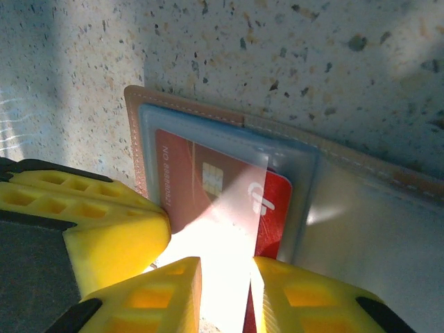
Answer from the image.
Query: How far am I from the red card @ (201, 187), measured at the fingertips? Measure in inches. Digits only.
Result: 1.2
